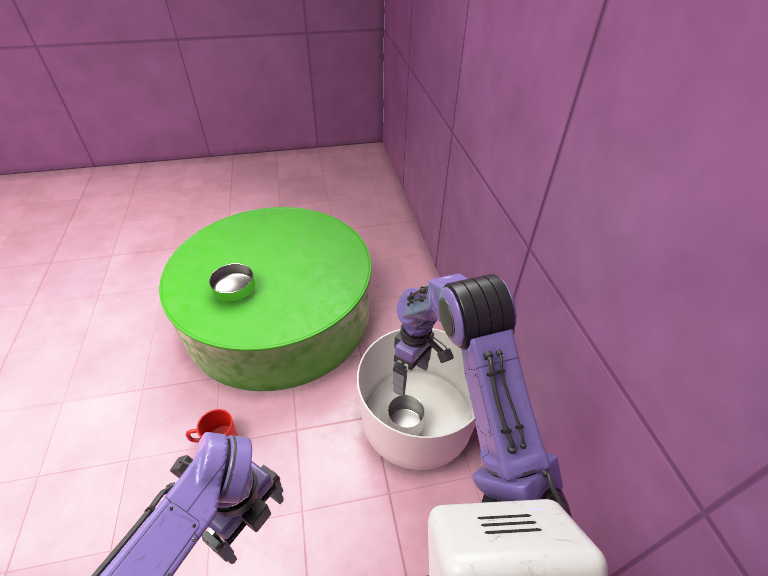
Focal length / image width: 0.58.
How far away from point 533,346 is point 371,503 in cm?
55.9

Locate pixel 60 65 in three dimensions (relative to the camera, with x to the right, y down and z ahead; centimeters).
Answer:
(-136.6, -93.9, 191.4)

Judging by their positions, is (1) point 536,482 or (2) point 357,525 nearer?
(1) point 536,482

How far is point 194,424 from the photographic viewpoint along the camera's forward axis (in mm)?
1276

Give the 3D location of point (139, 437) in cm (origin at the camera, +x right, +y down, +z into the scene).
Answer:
(-67.3, 41.1, 124.7)

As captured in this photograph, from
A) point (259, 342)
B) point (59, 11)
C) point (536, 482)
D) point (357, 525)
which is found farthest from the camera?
point (59, 11)

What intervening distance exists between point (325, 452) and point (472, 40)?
112.9 centimetres

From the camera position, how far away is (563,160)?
2.661 ft

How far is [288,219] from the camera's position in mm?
1595

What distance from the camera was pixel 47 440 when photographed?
1.237 metres

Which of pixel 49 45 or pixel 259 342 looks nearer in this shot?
pixel 259 342

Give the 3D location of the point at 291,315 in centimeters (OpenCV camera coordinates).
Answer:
(-26.1, 7.8, 127.8)

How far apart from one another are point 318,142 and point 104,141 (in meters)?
1.016

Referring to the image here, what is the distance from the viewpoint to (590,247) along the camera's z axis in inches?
30.20

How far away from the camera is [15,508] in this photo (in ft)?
3.651

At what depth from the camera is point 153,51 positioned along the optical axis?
1946 millimetres

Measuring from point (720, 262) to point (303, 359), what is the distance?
3.297 ft

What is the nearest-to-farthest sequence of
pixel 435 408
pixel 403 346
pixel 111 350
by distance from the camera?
pixel 403 346
pixel 435 408
pixel 111 350

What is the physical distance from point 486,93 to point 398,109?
98.2 cm

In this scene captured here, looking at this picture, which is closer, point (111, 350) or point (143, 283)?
point (111, 350)

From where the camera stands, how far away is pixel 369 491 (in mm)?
1152

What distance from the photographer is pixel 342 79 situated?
2.185m

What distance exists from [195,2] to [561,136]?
175.7 cm
